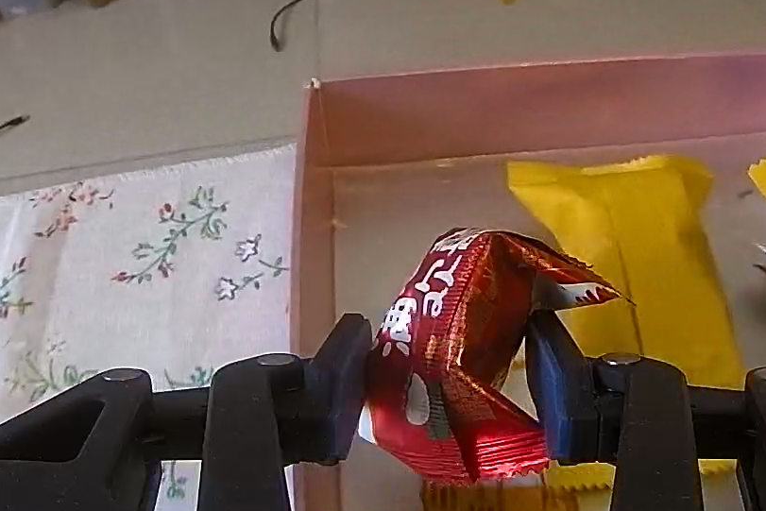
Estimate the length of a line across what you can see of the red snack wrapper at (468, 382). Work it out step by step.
Real size ≈ 5.3 cm
Opposite edges: (427, 479), (530, 239)
Apparent size = sqrt((530 - 427)^2 + (479 - 239)^2) = 261 px
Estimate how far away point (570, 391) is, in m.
0.103
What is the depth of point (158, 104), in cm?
79.4
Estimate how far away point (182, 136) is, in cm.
76.1
